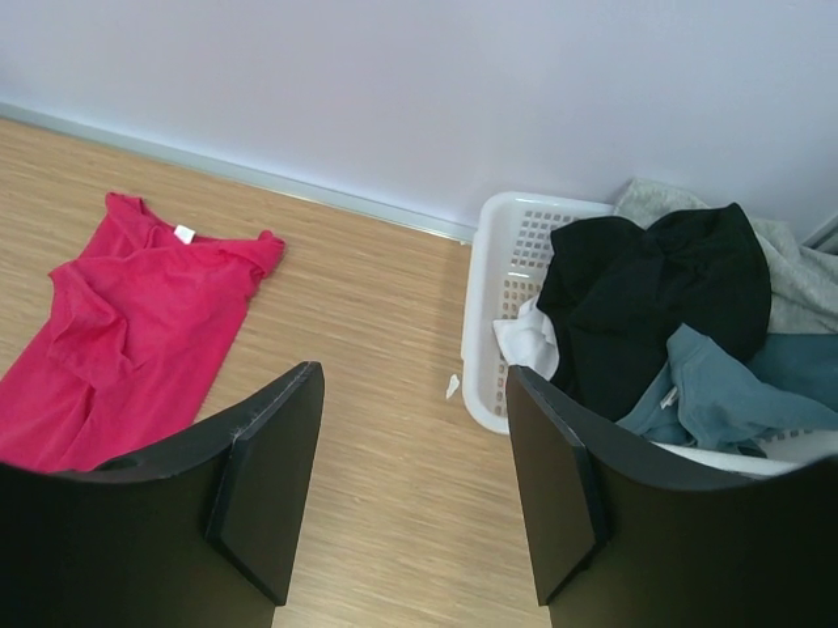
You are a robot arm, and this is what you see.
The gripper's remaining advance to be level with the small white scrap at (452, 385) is 0.213 meters.
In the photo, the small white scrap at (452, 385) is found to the right of the gripper.
